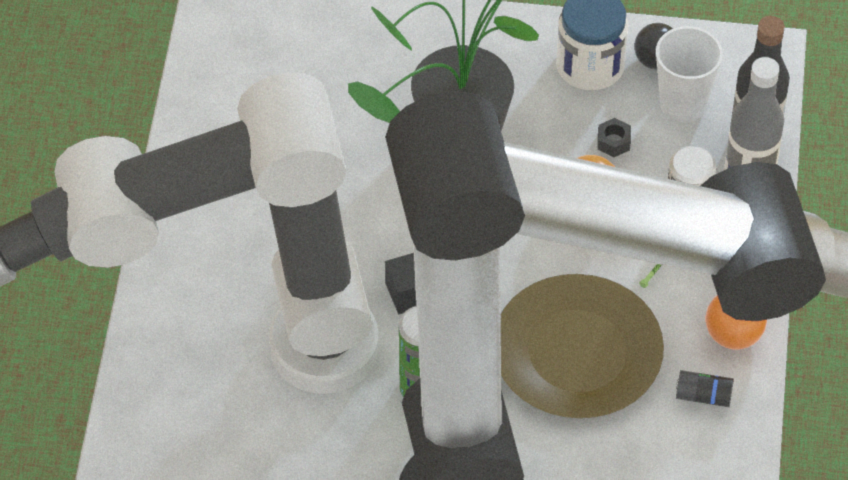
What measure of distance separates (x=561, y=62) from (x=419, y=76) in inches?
7.98

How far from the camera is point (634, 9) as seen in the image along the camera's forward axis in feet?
15.519

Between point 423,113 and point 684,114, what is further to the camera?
point 684,114

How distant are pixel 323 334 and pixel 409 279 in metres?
0.162

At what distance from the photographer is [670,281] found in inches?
135.63

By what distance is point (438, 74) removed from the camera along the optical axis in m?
3.479

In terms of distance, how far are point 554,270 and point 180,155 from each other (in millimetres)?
571

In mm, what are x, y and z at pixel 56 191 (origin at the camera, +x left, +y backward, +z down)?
(382, -3116, -50)

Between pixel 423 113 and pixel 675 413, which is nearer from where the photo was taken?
pixel 423 113

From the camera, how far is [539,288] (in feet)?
11.228

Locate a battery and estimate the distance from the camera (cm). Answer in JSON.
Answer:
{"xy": [704, 388], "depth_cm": 332.7}

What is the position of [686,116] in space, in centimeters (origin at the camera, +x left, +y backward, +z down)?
(-31.2, -356.2, -14.7)

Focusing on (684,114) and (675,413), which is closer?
(675,413)

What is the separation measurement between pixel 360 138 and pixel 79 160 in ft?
1.754

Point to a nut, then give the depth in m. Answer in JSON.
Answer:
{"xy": [614, 129], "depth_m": 3.556}

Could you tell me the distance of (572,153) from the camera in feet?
11.643

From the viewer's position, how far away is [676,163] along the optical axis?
11.072 ft

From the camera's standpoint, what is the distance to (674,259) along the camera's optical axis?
2.859 metres

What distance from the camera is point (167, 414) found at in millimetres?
3344
